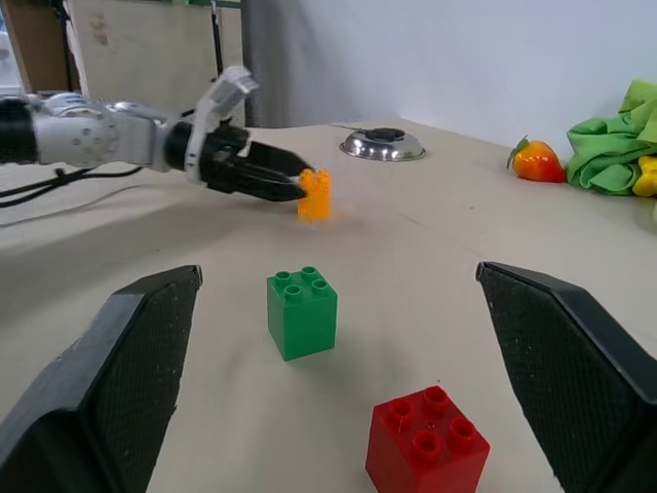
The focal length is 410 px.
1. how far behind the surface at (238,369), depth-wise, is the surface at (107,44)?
by 87.9 cm
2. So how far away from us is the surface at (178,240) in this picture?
36.7 cm.
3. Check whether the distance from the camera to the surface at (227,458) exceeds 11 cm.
yes
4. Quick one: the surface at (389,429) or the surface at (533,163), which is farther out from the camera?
The surface at (533,163) is farther.
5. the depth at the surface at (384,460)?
Roughly 15.6 cm from the viewpoint.
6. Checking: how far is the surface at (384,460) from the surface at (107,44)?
~130.4 cm
